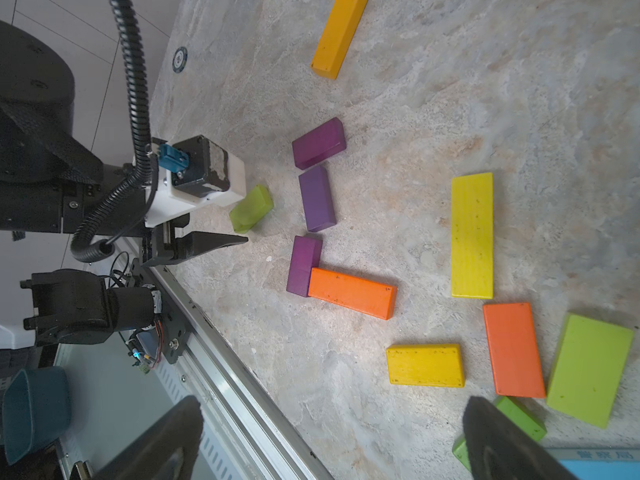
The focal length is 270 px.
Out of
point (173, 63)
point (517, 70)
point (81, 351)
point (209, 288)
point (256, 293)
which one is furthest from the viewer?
point (81, 351)

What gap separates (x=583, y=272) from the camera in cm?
17.9

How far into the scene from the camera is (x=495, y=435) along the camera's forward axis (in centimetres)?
7.1

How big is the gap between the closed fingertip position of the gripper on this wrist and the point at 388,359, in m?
0.158

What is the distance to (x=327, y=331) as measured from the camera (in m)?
0.288

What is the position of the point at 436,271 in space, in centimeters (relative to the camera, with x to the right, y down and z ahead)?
(10.3, 2.7, 23.2)

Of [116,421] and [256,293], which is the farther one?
[116,421]

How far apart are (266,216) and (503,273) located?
0.267m

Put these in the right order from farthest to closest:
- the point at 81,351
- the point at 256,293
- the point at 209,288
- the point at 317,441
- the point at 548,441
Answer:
the point at 81,351, the point at 209,288, the point at 256,293, the point at 317,441, the point at 548,441

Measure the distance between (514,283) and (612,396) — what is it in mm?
81

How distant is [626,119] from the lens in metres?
0.176

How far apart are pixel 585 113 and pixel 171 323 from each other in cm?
53.2

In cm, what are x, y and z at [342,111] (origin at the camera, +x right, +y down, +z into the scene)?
(2.6, -13.1, 30.5)

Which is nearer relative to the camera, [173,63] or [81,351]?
[173,63]

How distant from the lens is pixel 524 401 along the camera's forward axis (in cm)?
18.7

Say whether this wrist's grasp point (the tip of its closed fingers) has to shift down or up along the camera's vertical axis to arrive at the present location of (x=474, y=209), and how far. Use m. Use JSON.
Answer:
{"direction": "up", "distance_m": 0.078}

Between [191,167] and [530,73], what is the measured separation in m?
0.268

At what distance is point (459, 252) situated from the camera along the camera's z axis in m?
0.210

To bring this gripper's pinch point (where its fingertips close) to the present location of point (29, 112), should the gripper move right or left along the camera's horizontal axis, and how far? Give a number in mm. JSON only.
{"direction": "left", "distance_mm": 169}

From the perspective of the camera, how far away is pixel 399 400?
0.782ft

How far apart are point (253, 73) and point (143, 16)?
336mm

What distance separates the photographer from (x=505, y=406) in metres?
0.183

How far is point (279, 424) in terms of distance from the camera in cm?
31.1

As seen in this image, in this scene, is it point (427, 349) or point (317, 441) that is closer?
point (427, 349)

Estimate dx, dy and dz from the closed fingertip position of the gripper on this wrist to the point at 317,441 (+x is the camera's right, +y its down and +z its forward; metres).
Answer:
(-0.007, 0.148, 0.189)

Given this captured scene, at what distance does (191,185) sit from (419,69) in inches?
8.97

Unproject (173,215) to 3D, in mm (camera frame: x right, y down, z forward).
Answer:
(-128, -19, 244)
